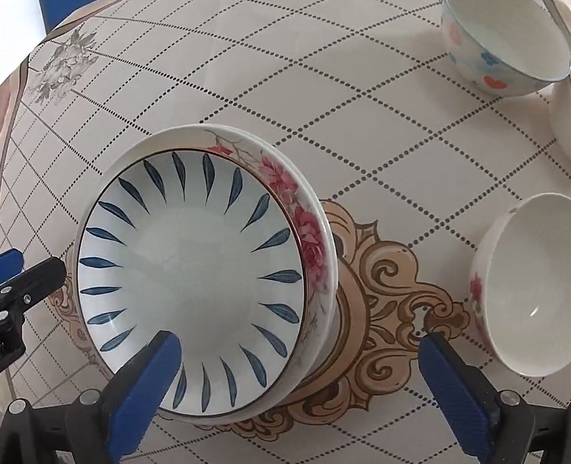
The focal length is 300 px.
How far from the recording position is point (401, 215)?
0.643 feet

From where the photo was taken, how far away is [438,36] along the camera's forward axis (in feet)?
0.65

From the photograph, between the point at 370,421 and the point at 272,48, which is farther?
the point at 272,48

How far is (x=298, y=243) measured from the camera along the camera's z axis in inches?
6.36

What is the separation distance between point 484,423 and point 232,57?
0.956 feet

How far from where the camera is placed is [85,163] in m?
0.26

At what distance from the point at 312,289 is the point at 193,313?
0.303 feet

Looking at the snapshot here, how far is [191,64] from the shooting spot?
0.24 m

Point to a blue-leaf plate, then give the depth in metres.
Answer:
[195, 280], 0.199 metres

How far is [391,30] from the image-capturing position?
0.677ft

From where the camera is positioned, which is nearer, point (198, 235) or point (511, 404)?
point (511, 404)

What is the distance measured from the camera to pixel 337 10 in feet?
0.71

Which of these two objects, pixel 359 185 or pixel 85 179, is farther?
pixel 85 179

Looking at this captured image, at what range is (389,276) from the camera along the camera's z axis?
0.20 m

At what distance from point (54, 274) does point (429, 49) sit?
318 millimetres

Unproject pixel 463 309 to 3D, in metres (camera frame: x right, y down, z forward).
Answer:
(0.129, 0.054, 0.182)

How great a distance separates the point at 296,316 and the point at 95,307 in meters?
0.16

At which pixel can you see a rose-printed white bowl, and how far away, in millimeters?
(541,285), 168 millimeters

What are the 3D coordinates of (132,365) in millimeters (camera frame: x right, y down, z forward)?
(-51, 43, 81)

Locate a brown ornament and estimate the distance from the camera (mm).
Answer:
[387, 289], 194 mm

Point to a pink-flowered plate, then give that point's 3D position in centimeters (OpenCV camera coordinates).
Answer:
(296, 193), at (0.6, -2.2, 16.9)
